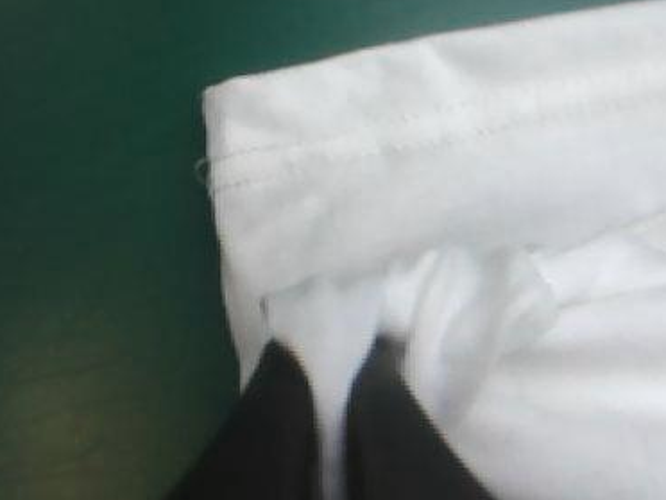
Prompt: Distance, the spot at [104, 429] to the spot at [260, 65] in metres? Roughly is fine. Leave out the unit.
Response: 0.08

Prompt: What depth does the camera see the spot at [104, 429] at in metres? Roughly is fine. Leave out the unit.
Response: 0.19

Prompt: Identify whichever of the spot at [119, 314] and the spot at [426, 445] lies farther from the camera.
Response: spot at [119, 314]

Prompt: What's the z-distance of the spot at [260, 65] from the camera in metres? Roughly is fine. Leave out the unit.
Response: 0.19

Prompt: Q: distance between the spot at [34, 482] and the spot at [426, 445] in metres? Roughly is fine. Leave out the unit.
Response: 0.13

